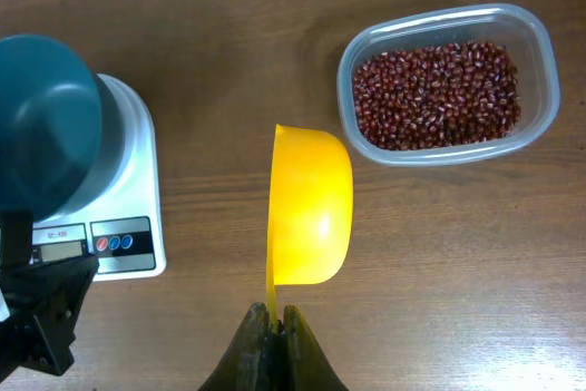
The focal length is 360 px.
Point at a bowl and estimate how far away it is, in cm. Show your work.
Position in the image: (501, 23)
Edge pixels: (338, 105), (556, 69)
Size in pixels = √((556 - 338)² + (105 - 69)²) = 221 px
Physical size ≈ 16.4 cm
Depth = focal length × physical size / size in pixels = 360 × 16.4 / 221 = 26.7 cm
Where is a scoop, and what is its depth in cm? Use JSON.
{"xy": [311, 217], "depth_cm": 10.0}
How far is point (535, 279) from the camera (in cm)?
32.8
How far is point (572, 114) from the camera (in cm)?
33.6
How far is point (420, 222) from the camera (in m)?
0.348
